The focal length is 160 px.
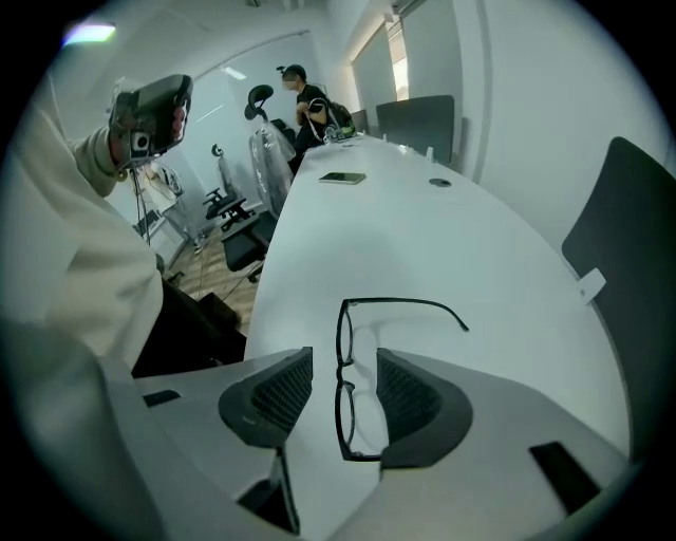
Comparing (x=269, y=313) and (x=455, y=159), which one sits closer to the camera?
(x=269, y=313)

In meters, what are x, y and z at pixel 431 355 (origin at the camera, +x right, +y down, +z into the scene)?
(0.105, 0.098, 0.155)

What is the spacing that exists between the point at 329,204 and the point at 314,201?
6.5cm

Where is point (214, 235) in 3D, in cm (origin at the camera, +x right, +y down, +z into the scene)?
(-220.6, -62.0, 235.6)

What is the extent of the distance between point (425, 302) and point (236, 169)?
2.858m

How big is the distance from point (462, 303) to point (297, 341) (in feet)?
0.753

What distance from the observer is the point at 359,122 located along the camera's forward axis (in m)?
1.262

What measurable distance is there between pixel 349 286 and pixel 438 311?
13.1 cm

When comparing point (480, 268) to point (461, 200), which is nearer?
point (480, 268)

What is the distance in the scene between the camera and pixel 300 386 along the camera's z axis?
0.091 m

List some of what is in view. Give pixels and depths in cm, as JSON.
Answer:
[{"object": "white table", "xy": [444, 243], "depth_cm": 25.2}]

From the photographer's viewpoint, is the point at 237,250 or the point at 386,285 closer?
the point at 386,285

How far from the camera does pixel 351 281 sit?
24.6 centimetres

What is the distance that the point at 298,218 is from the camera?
409 mm

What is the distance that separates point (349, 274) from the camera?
10.08 inches

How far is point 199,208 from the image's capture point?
2208 mm

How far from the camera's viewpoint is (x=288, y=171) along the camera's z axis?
2.436 ft

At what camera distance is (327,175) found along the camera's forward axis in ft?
1.828
